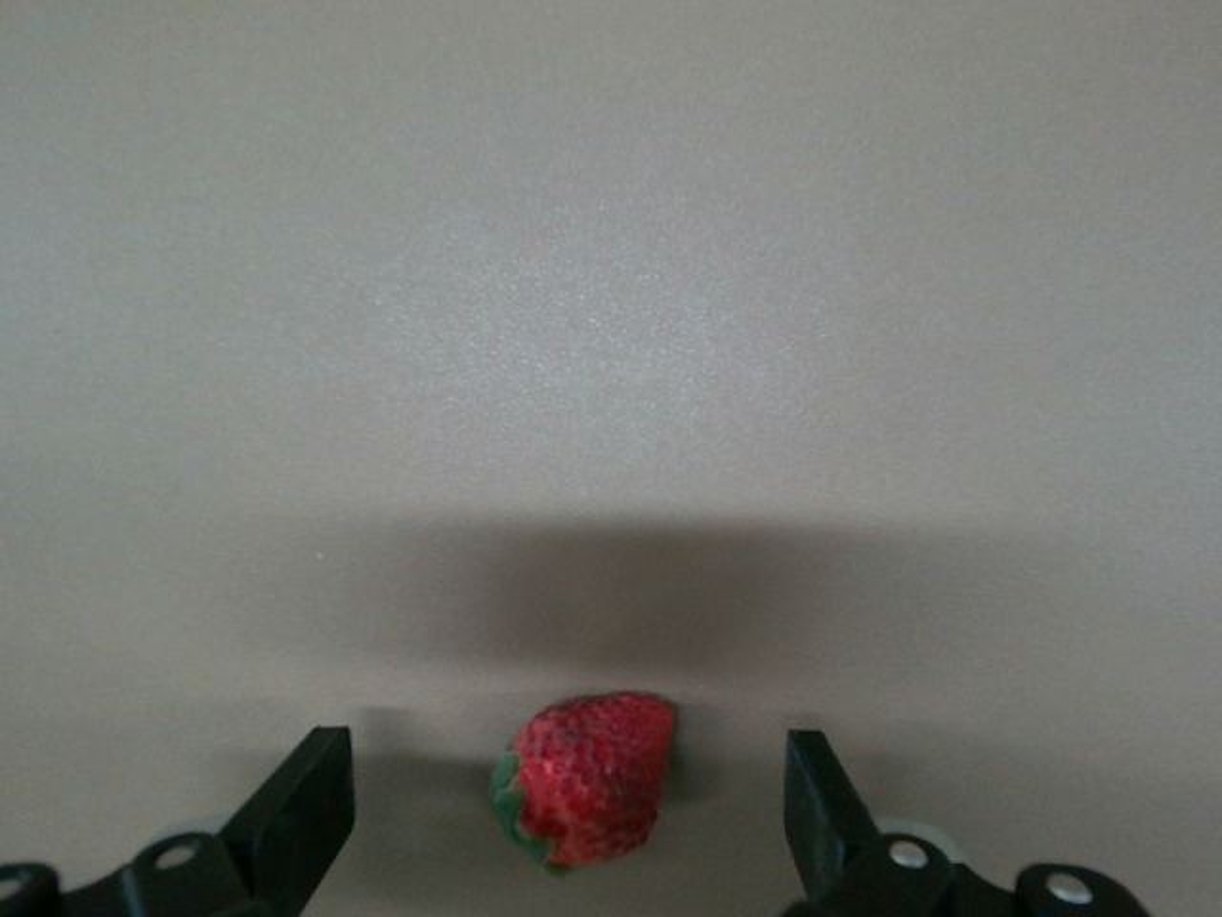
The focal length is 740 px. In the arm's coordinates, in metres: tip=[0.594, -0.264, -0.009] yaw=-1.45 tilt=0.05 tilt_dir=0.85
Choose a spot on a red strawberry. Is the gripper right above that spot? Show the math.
Red strawberry: at (579, 782)
Going straight down, the gripper lands at: (570, 746)
Error right in the picture: about 0.004 m
Error up in the picture: about 0.005 m, after correcting for the viewing angle (in raw pixels, the point is below the landing spot)
Picture right, in the arm's axes = (cos(yaw), sin(yaw)) = (cos(-1.45), sin(-1.45)) = (0.121, -0.993)
Picture up, in the arm's axes = (-sin(yaw), cos(yaw)) = (0.993, 0.121)
Move = error right * picture right + error up * picture up = 0.004 * (0.121, -0.993) + 0.005 * (0.993, 0.121) = (0.005, -0.003) m
Target = tip + move = (0.594, -0.264) + (0.005, -0.003) = (0.599, -0.267) m
Distance to move = sqrt(0.005^2 + (-0.003)^2) = 0.006 m
Lined up (within 0.02 m)? 0.006 < 0.02, so yes
